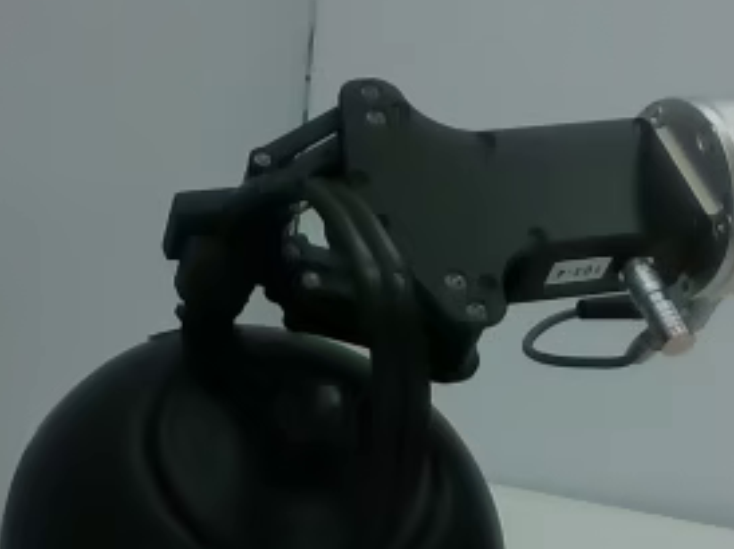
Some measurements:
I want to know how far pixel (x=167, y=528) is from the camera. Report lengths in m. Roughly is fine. 0.36 m.
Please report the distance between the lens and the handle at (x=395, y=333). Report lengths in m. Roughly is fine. 0.37 m.
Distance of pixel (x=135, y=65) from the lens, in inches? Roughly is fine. 31 in.
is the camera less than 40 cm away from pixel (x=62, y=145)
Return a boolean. False
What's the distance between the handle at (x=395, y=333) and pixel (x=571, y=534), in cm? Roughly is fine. 49 cm.
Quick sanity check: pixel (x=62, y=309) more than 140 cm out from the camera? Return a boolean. False
